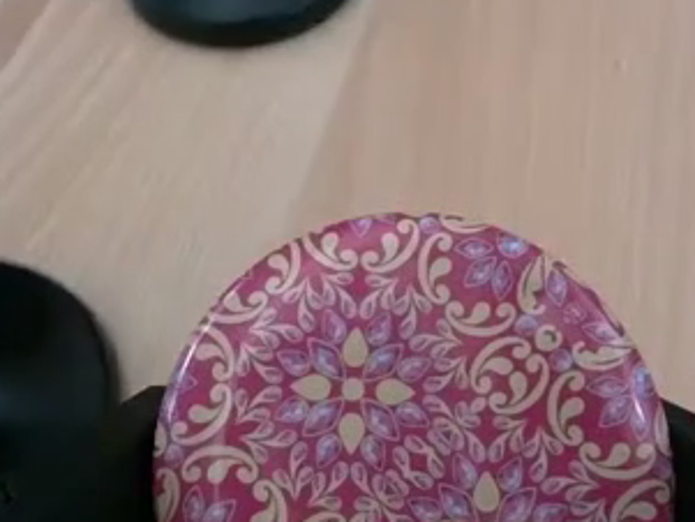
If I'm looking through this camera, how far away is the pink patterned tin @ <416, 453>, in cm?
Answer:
8.5cm
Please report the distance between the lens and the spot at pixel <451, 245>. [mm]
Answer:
90mm
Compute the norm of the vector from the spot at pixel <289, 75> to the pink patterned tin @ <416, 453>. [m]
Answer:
0.134m
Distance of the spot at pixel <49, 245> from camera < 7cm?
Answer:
No
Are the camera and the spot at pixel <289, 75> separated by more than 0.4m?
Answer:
No
